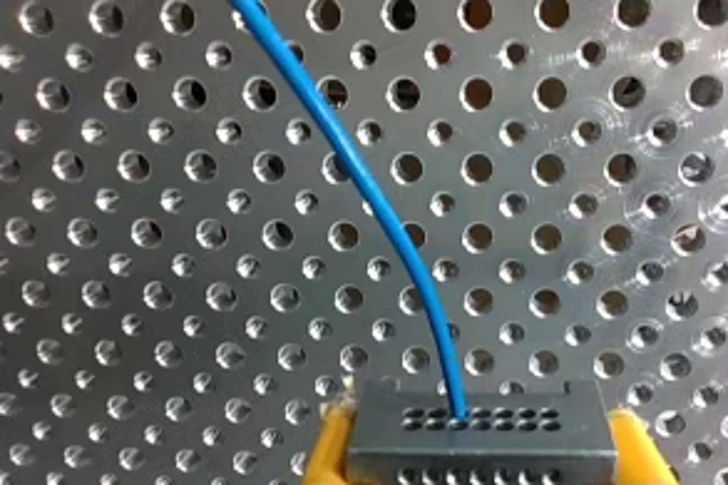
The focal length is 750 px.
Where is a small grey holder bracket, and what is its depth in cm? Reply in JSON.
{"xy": [510, 458], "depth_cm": 11.3}
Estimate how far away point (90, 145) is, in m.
0.22
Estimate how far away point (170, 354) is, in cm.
24.5
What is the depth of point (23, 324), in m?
0.24
